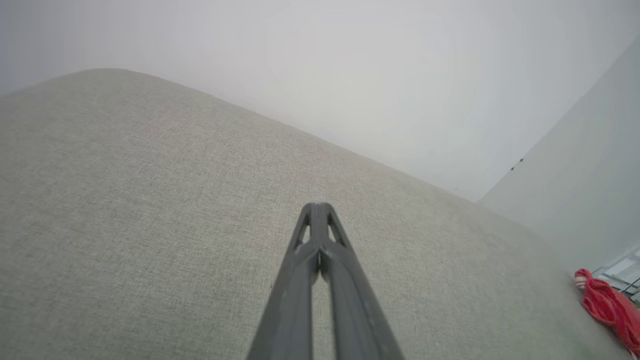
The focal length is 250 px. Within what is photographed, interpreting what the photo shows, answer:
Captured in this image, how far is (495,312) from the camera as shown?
28.2 centimetres

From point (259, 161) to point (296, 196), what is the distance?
0.233ft

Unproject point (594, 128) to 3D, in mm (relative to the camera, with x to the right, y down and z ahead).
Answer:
(773, -114, 655)

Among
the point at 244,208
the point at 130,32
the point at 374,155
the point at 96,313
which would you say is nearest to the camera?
the point at 96,313

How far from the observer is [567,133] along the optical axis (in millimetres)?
676

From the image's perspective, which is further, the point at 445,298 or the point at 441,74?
the point at 441,74

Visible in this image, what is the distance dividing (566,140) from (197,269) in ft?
3.162

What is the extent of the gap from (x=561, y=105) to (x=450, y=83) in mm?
338

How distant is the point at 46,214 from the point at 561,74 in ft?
3.150

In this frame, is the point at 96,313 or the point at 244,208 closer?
the point at 96,313

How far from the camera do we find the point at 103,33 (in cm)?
51.3

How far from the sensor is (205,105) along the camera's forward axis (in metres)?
0.413

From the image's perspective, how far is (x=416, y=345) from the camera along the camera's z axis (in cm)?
21.5

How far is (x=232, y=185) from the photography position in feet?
0.889

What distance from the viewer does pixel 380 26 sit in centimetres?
53.2

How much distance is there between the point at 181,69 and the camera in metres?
0.561

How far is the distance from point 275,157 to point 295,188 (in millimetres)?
64

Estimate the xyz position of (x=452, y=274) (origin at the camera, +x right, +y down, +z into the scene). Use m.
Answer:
(0.164, 0.129, 0.299)

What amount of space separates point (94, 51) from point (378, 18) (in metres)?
0.630

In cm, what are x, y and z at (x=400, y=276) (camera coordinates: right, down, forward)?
(8.7, 11.4, 26.3)

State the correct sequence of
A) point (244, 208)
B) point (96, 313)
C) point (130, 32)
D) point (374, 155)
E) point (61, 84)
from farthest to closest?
point (374, 155) → point (130, 32) → point (61, 84) → point (244, 208) → point (96, 313)

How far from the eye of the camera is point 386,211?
347mm

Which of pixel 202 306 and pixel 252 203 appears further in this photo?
pixel 252 203
